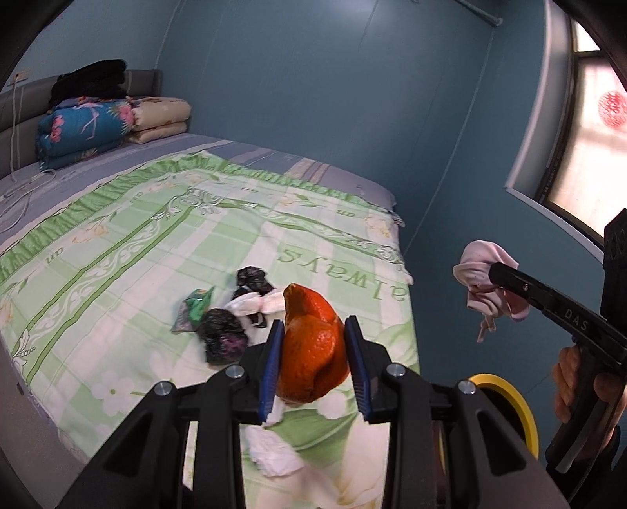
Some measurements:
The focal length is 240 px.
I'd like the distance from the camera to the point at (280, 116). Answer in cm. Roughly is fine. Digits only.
150

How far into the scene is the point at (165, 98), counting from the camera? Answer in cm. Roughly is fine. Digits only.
131

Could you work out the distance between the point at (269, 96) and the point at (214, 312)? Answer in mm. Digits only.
1734

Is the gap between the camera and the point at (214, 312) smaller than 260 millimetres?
No.

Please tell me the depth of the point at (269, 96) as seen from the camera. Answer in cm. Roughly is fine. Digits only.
143

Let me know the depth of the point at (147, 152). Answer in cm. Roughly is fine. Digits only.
104

